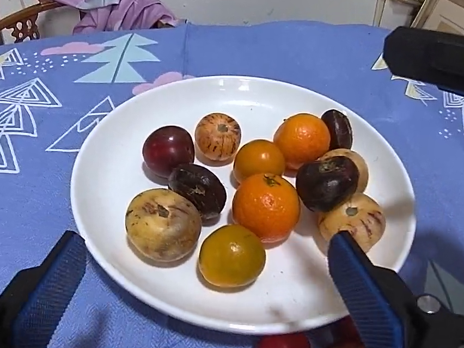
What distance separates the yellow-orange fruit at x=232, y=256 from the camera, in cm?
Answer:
Roughly 17.6 cm.
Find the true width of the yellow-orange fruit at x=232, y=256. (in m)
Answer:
Roughly 0.040 m.
